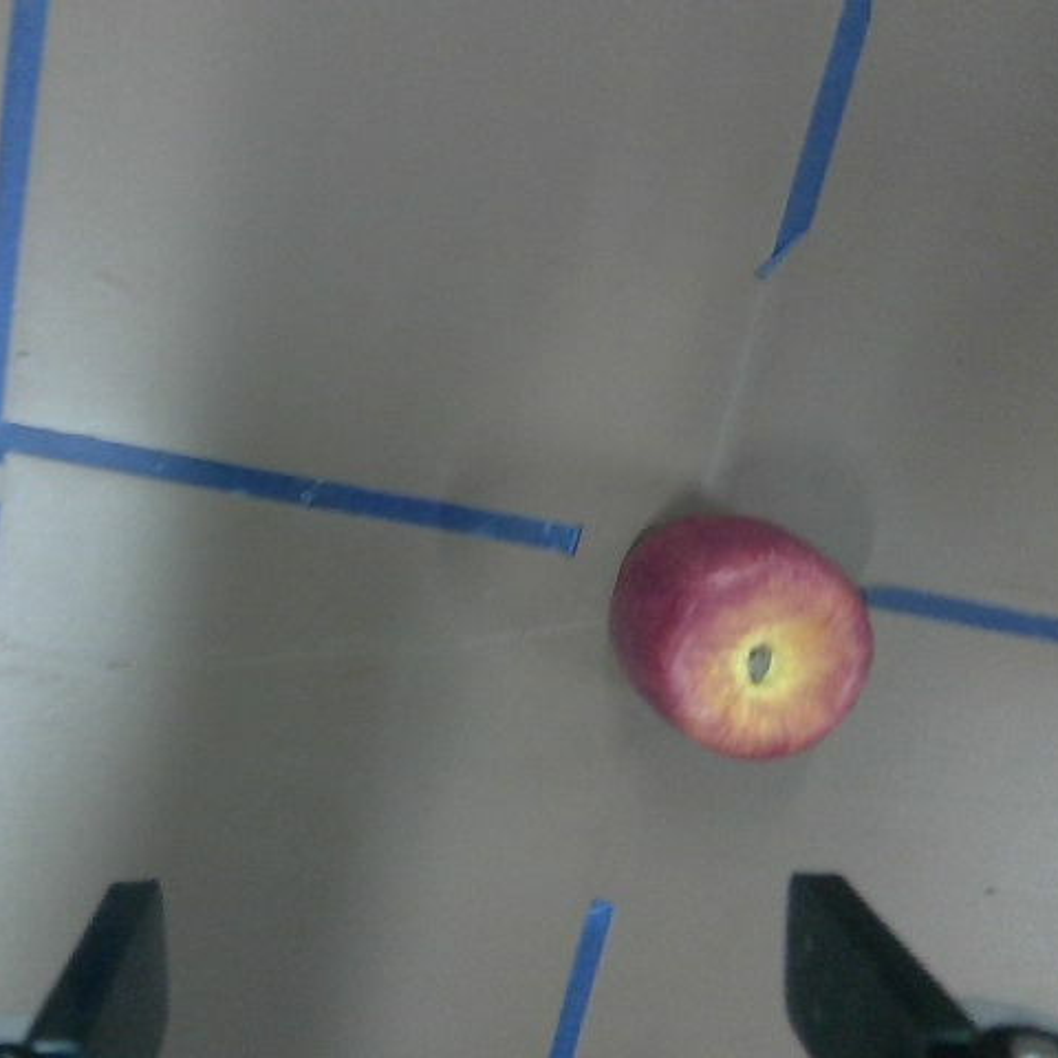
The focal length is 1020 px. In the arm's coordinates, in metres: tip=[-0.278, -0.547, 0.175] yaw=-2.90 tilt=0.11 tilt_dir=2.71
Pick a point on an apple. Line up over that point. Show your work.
Apple: pixel (743, 638)
Spot straight below the gripper: (381, 599)
Offset right in the picture ≈ 0.101 m
Offset up in the picture ≈ 0.000 m
Picture right, in the arm's axes = (cos(yaw), sin(yaw)) = (cos(-2.90), sin(-2.90)) = (-0.971, -0.239)
Picture up, in the arm's axes = (-sin(yaw), cos(yaw)) = (0.239, -0.971)
Move = offset right · picture right + offset up · picture up = 0.101 · (-0.971, -0.239) + 0.000 · (0.239, -0.971) = (-0.098, -0.024) m
Target = tip + move = (-0.278, -0.547) + (-0.098, -0.024) = (-0.376, -0.571) m
Length of the move = √((-0.098)² + (-0.024)²) = 0.101 m
Lined up to begin with (within 0.02 m)? 0.101 ≥ 0.02, so no
